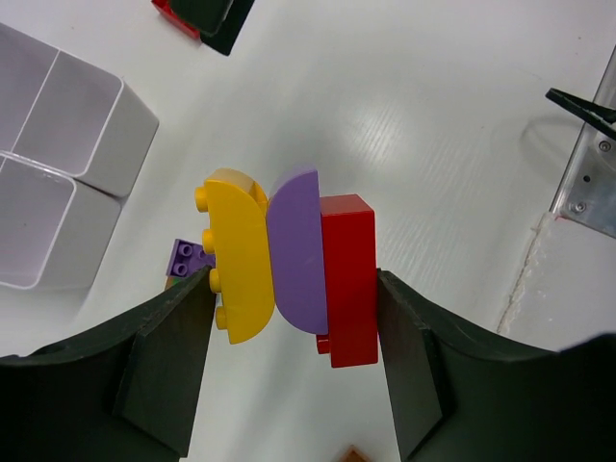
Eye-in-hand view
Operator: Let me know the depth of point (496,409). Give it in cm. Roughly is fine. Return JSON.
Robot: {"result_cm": 6}
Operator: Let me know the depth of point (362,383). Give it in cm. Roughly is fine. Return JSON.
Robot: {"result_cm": 33}
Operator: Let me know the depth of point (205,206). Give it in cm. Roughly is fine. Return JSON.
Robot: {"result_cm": 13}
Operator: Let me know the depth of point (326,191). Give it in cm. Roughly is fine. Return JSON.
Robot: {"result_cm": 36}
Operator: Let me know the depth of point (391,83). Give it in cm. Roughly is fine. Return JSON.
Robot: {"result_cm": 37}
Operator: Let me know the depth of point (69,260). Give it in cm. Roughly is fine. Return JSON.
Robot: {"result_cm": 32}
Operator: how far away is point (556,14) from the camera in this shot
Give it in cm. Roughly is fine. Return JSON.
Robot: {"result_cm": 38}
